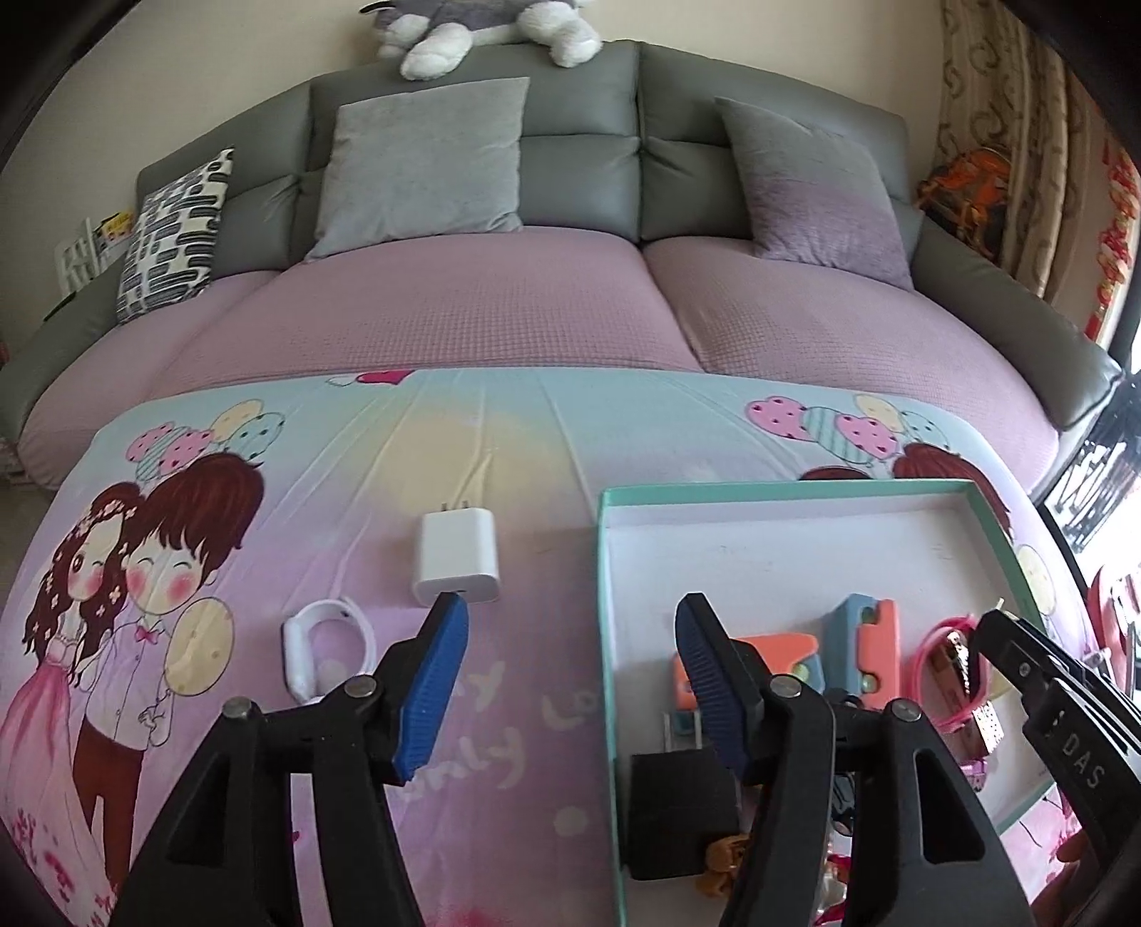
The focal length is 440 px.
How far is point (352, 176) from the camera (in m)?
0.577
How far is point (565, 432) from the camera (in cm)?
29.6
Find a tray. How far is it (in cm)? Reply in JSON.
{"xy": [774, 555], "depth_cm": 22.6}
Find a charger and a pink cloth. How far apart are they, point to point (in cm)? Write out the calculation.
Charger: pixel (457, 558), depth ≈ 20.4 cm
Pink cloth: pixel (774, 320), depth ≈ 45.6 cm
Difference across the image ≈ 38.3 cm
Depth difference = 45.6 - 20.4 = 25.2 cm
Straight-line distance = √(difference across the image² + depth difference²) = √(38.3² + 25.2²) = 45.8 cm
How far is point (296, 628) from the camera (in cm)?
16.8
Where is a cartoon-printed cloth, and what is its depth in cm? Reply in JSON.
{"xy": [212, 513], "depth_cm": 23.7}
